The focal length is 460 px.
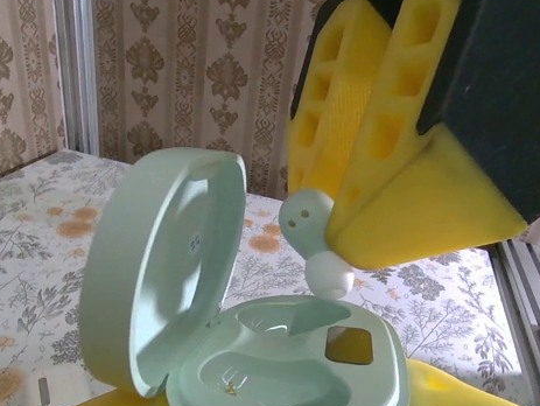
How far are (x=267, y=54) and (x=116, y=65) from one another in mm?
263

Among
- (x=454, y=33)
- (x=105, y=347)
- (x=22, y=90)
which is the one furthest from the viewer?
(x=22, y=90)

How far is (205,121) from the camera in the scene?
2.497ft

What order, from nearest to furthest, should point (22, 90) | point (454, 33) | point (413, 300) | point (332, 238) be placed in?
point (454, 33)
point (332, 238)
point (413, 300)
point (22, 90)

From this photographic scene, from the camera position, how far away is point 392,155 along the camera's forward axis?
9.1 centimetres

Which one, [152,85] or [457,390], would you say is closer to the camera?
[457,390]

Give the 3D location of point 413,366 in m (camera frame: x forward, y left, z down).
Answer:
(0.081, -0.026, 0.030)

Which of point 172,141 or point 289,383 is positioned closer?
point 289,383

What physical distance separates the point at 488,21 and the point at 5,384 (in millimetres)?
414

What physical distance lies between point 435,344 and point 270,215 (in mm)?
298

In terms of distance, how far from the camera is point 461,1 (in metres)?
0.084

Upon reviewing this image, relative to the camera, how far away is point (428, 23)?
0.095 metres

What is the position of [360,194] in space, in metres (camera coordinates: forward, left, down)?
(0.097, -0.019, -0.002)

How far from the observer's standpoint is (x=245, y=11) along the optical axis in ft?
2.210

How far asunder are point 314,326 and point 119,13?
2.463 feet

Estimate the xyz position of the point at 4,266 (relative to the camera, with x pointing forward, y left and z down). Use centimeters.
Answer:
(48.8, 28.4, 6.8)

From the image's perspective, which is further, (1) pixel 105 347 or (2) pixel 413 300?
(2) pixel 413 300

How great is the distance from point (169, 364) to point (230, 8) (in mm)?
677

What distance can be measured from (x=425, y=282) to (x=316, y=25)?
48.3 centimetres

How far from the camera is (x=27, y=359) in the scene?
0.382 m

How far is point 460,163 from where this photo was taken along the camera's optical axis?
0.085 m

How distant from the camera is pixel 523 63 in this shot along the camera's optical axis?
0.276ft

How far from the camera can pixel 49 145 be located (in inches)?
30.56
